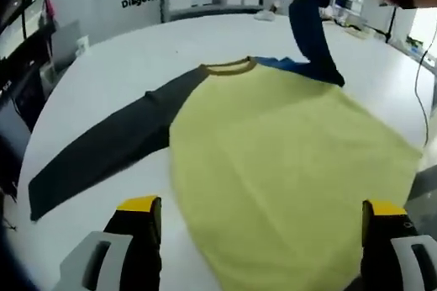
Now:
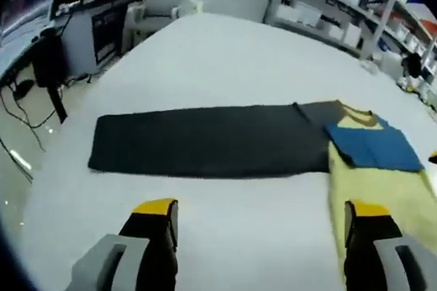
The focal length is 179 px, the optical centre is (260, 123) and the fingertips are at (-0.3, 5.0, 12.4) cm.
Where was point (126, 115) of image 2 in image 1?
[45, 167]
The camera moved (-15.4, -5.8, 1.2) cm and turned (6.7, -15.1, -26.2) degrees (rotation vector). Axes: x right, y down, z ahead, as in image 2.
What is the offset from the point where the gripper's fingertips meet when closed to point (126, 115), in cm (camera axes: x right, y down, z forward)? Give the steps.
Same point in image 1: (45, 167)
Lens distortion: too large to triangulate
Depth by eye: about 19.4 cm
Right of the camera: about -18.4 cm
Down from the camera: about -1.0 cm
Offset = (right, down, depth) - fingertips = (-18.4, -1.0, 19.4) - (-0.3, 5.0, 12.4) = (-18.1, -6.0, 7.0) cm
Would the fingertips close on that exact spot? no
